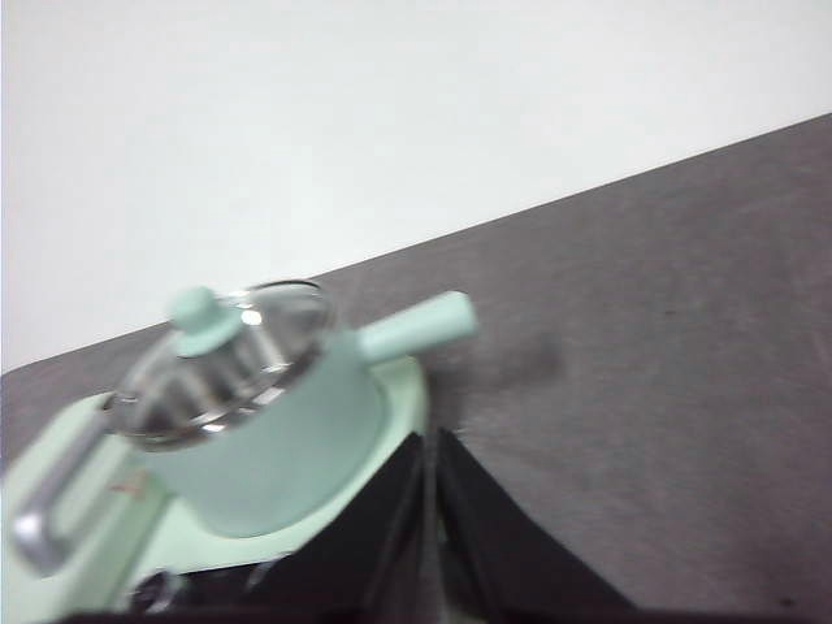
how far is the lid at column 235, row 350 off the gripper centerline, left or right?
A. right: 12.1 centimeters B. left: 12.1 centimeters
B
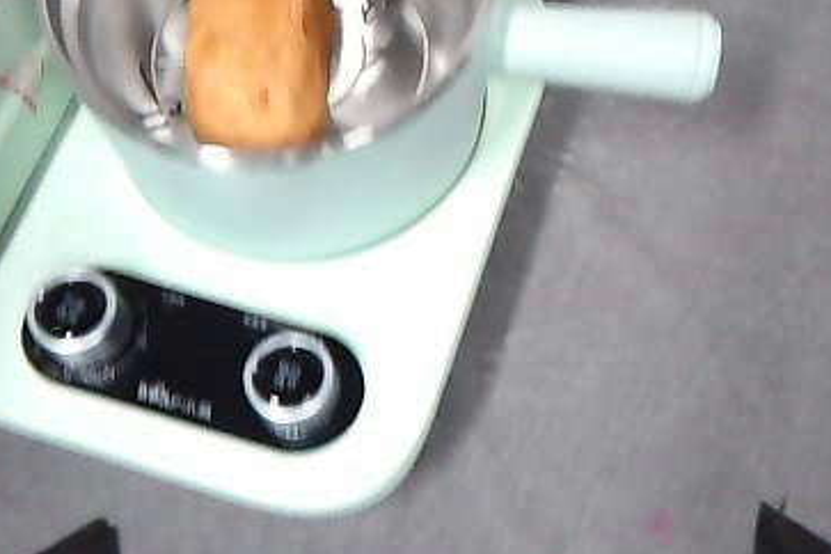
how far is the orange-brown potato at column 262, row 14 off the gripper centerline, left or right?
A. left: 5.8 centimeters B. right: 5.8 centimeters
A
